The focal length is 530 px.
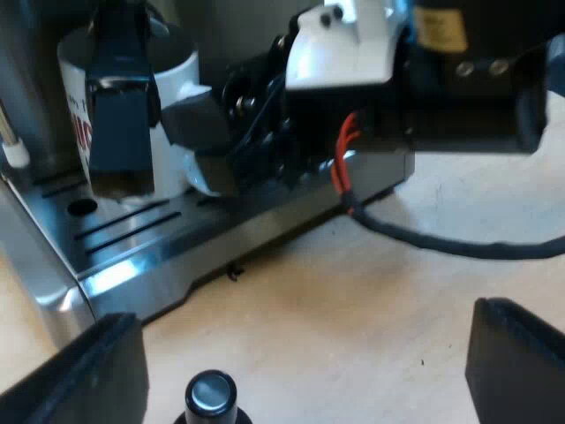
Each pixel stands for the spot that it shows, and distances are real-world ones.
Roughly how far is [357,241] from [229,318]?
0.413ft

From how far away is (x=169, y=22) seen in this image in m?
0.341

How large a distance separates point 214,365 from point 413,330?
13.9cm

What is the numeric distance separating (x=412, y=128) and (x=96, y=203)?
0.729ft

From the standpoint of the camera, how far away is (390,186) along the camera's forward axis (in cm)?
46.9

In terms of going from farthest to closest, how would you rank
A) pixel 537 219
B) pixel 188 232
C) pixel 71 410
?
pixel 537 219 → pixel 188 232 → pixel 71 410

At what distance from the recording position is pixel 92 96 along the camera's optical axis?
0.662ft

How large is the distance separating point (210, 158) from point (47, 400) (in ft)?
0.506

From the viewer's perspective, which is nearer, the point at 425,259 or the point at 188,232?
the point at 188,232

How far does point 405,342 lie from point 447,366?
3.0 cm

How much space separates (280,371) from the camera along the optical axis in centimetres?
34.2

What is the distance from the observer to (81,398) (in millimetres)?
87

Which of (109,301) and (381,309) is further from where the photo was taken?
(381,309)

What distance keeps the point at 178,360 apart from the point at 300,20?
21.7 centimetres

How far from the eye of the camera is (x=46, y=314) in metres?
0.306

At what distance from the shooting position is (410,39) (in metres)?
0.214

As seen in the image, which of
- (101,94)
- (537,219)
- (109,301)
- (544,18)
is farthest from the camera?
(537,219)

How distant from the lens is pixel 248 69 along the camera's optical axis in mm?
260

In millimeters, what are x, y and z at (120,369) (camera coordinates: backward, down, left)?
(-103, 28, 32)

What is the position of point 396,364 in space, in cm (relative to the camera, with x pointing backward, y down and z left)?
(-35.4, 9.2, -7.1)

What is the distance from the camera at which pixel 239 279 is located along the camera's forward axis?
1.288 ft

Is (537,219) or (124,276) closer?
(124,276)

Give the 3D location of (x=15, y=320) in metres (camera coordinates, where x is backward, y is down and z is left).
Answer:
(-0.351, 0.062, 0.178)
